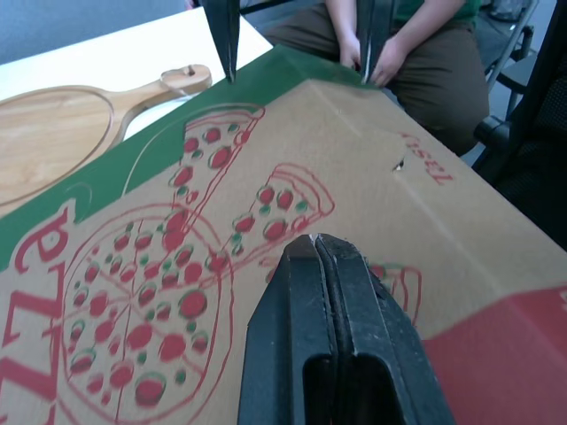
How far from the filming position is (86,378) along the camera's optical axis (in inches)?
4.76

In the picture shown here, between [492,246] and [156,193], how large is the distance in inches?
5.33

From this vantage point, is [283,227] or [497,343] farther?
[283,227]

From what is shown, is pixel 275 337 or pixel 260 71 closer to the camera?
pixel 275 337

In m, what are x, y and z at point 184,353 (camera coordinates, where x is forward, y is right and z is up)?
(0.111, -0.032, -0.045)

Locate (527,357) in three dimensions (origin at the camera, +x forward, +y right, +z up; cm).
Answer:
(7.5, 5.3, -3.1)

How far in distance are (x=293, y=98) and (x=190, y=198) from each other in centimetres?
6.4

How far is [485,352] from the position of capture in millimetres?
78

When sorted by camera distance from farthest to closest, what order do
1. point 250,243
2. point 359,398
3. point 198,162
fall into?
point 198,162 > point 250,243 > point 359,398

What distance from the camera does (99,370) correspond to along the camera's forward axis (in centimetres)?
12.1

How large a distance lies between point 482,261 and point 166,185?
0.131m

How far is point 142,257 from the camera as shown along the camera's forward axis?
143 millimetres

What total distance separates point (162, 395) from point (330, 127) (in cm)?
11.1

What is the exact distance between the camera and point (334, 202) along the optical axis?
0.389 feet

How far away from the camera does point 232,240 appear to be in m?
0.128

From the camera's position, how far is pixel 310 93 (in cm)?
15.4

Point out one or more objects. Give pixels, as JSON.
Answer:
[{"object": "seated person", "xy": [399, 45]}]

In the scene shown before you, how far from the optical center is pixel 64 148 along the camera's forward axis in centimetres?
33.2
